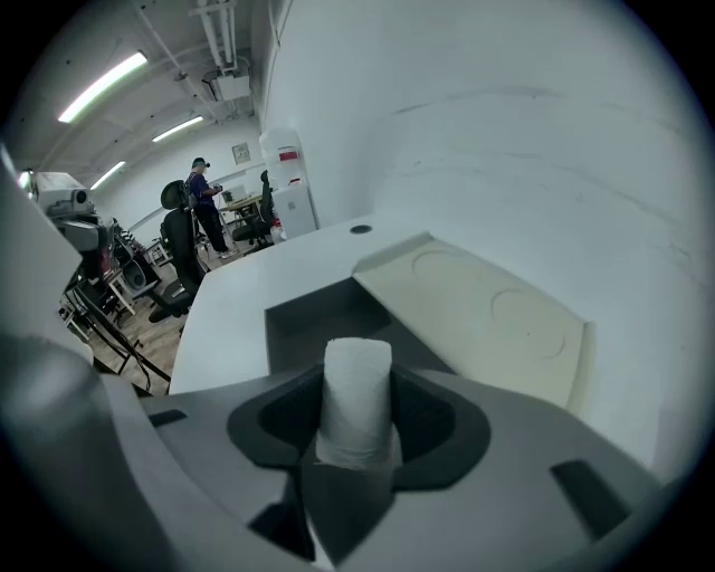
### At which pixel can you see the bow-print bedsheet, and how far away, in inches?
no bow-print bedsheet visible

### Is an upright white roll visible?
yes

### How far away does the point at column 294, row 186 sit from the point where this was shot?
approx. 43.3 inches

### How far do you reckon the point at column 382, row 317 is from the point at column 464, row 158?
approx. 12.1 inches

